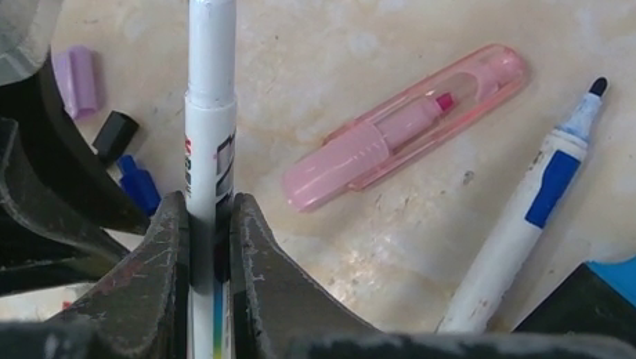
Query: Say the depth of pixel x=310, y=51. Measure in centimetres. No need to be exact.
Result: Around 28 cm.
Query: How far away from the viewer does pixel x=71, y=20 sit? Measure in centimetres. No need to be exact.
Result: Around 33 cm.
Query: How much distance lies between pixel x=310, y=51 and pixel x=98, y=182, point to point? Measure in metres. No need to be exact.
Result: Around 0.11 m.
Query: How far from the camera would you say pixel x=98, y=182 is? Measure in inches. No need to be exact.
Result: Around 10 in.
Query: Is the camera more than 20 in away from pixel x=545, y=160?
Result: No.
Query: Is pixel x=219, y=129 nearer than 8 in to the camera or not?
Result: Yes.
